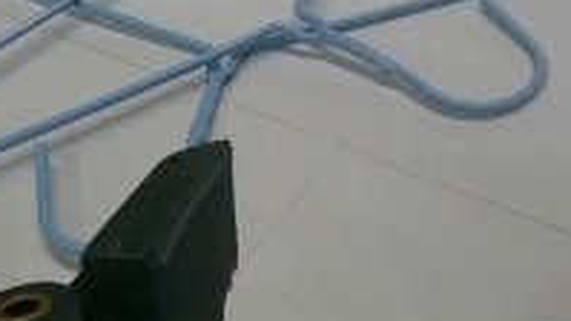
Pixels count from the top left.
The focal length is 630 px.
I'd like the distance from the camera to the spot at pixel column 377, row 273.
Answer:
0.17 m
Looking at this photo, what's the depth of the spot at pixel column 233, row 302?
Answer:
0.18 m
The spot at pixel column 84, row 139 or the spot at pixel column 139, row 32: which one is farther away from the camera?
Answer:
the spot at pixel column 139, row 32
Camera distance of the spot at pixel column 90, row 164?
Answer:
0.23 m
